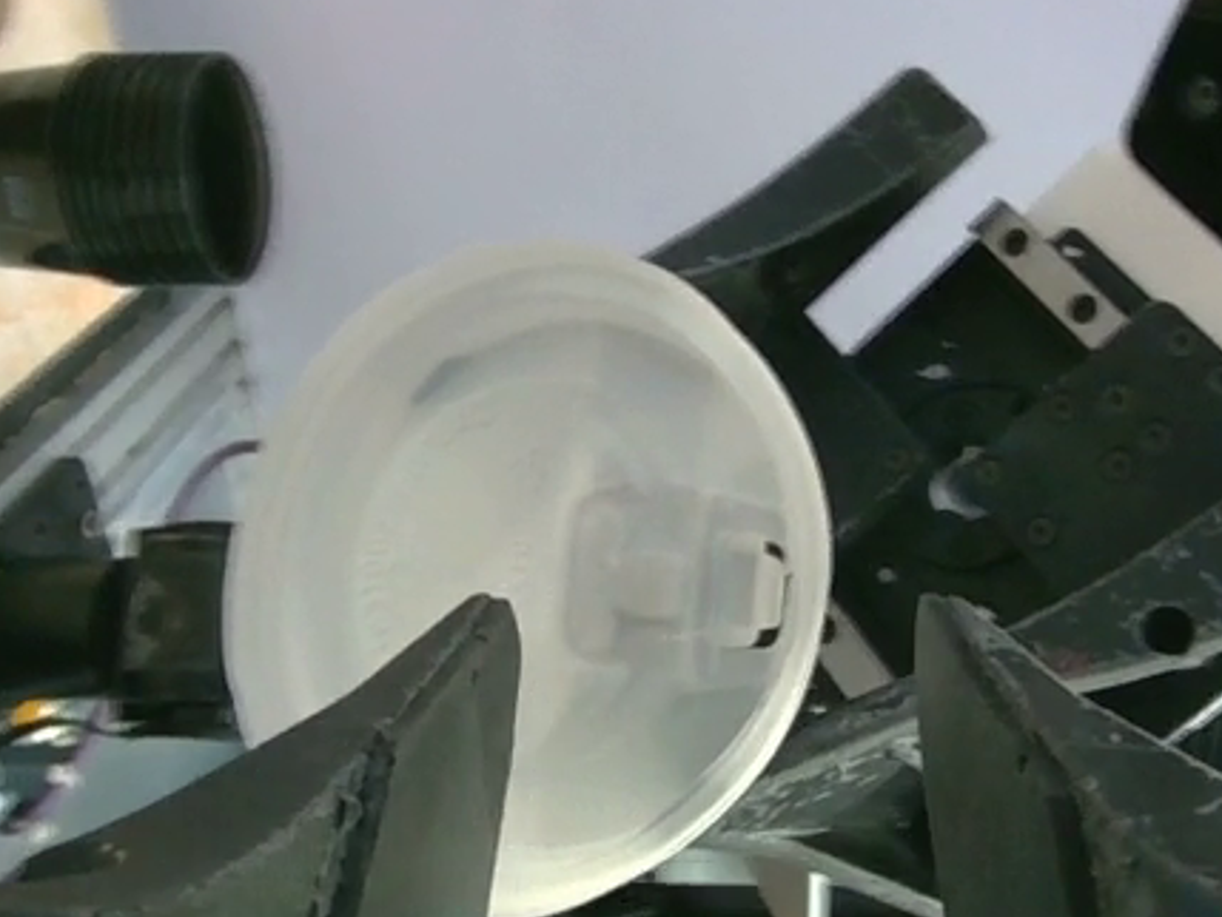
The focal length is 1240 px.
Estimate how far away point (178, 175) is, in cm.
43.8
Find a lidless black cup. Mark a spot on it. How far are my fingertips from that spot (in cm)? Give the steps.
Where the fingertips would meet: at (709, 610), depth: about 14.9 cm
Lidless black cup: at (81, 166), depth: about 43.6 cm
Forward = object depth - fingertip depth = 43.6 - 14.9 = 28.7 cm
Right of the fingertips: about -22.4 cm
Down from the fingertips: about -12.0 cm
Distance = sqrt(forward^2 + right^2 + down^2) = sqrt(28.7^2 + (-22.4)^2 + (-12.0)^2) = 38.3 cm
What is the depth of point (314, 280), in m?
0.799
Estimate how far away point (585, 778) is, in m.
0.161
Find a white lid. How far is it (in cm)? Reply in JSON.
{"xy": [534, 448], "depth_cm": 17.6}
